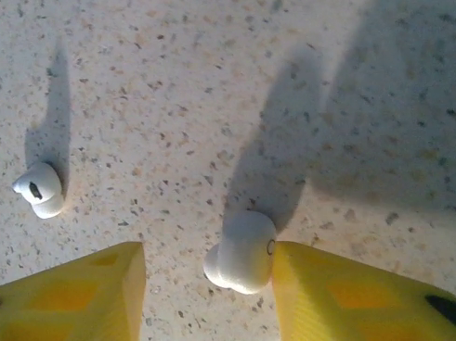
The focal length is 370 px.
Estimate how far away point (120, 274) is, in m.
0.072
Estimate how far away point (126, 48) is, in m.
0.123
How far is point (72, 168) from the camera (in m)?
0.148
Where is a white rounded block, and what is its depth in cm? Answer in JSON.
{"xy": [39, 184], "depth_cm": 14.2}
